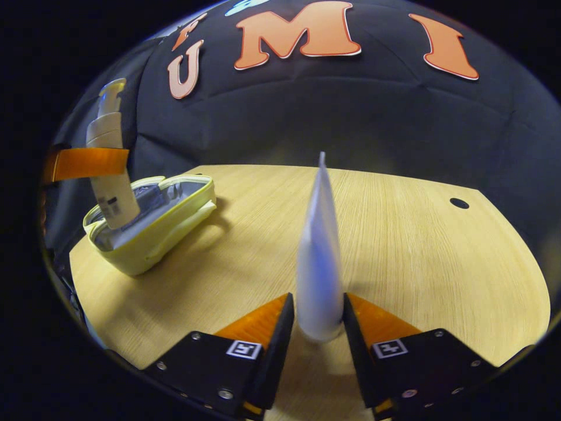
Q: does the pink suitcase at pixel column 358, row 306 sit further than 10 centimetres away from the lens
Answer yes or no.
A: not found
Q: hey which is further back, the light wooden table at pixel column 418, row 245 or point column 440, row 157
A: point column 440, row 157
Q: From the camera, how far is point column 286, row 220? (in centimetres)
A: 33
